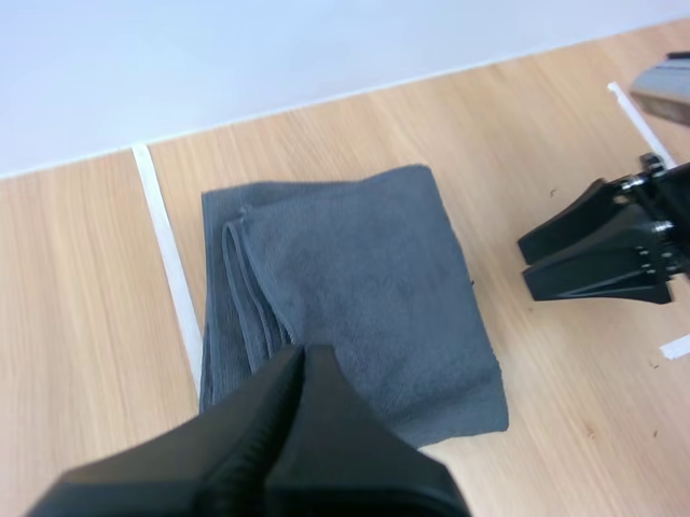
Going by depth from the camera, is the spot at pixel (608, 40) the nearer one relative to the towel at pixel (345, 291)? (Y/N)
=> N
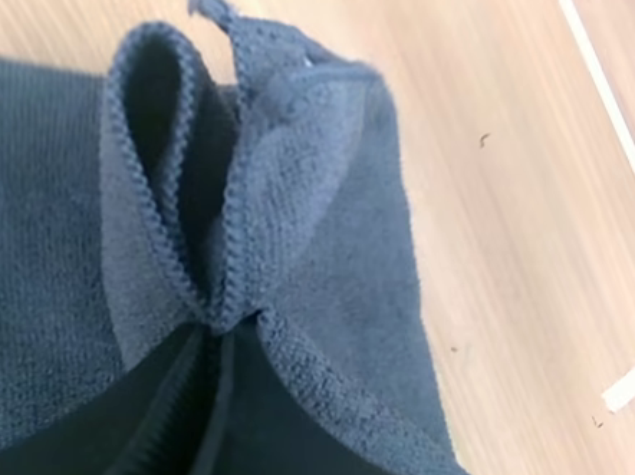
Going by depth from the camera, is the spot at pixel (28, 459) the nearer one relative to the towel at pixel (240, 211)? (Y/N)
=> Y
